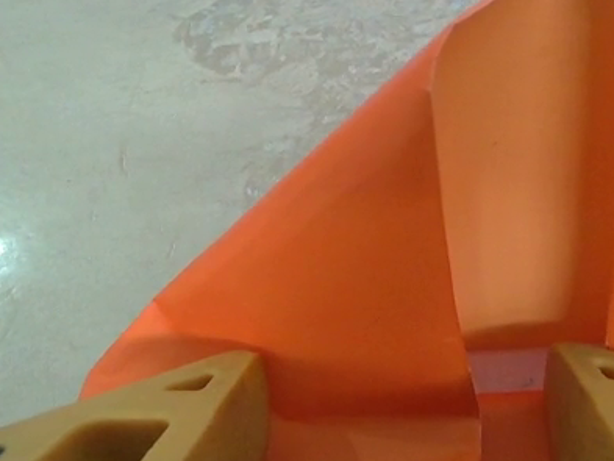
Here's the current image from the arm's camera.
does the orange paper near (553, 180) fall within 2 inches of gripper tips Yep
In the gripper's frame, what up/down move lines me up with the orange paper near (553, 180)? Up: 1.2 inches
